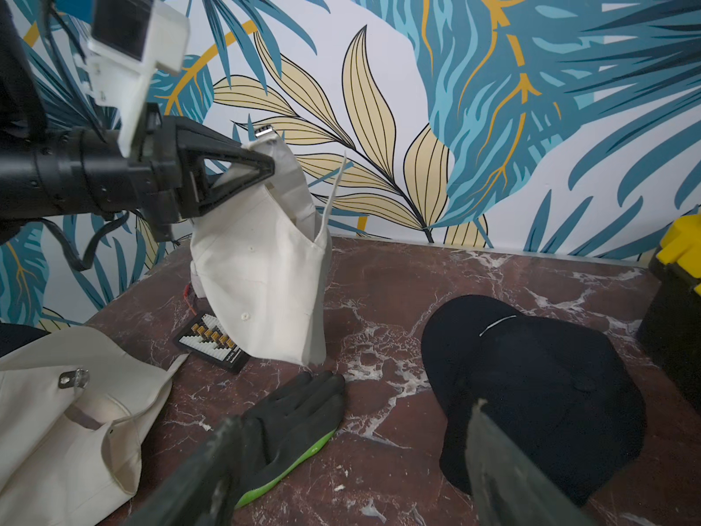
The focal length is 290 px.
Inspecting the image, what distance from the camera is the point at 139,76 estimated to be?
18.5 cm

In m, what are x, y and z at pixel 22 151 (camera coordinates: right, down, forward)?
(-0.219, -0.070, 0.198)

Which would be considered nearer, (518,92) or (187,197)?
(187,197)

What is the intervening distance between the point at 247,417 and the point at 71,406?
21.9cm

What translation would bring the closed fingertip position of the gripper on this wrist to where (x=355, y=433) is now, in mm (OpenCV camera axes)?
(5, 136, 251)

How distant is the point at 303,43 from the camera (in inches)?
18.96

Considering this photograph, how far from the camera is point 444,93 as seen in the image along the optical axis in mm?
446

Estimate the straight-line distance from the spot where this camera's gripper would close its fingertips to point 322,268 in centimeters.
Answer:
21.2

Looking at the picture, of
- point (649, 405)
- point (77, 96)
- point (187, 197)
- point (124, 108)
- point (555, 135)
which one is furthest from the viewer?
point (77, 96)

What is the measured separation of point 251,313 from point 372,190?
372mm

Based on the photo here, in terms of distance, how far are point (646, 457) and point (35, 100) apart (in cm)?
56.7

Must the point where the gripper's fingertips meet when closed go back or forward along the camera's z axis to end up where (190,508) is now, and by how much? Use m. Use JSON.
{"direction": "back", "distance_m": 0.029}

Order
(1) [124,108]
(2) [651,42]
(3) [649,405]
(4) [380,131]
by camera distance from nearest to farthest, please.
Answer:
(1) [124,108], (3) [649,405], (2) [651,42], (4) [380,131]

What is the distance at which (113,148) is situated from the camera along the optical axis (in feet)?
0.698

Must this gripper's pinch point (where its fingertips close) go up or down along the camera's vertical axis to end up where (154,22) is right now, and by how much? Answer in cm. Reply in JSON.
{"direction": "up", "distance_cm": 18.1}

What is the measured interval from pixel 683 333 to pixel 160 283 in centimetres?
83.3

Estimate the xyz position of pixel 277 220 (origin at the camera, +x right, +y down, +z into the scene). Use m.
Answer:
(-0.071, -0.039, 0.287)

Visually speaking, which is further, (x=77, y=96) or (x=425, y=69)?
(x=77, y=96)

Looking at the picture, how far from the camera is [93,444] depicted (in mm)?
331

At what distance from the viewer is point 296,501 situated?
12.23 inches

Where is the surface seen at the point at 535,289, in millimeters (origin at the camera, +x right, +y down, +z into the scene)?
(281, 37, 446)

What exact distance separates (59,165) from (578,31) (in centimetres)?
53.7

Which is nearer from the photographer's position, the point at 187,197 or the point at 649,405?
the point at 187,197

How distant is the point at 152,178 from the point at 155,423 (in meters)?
0.356

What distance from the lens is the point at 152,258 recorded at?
2.569 feet

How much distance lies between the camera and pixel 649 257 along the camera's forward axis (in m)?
0.461

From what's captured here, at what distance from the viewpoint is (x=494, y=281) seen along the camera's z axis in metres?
0.473
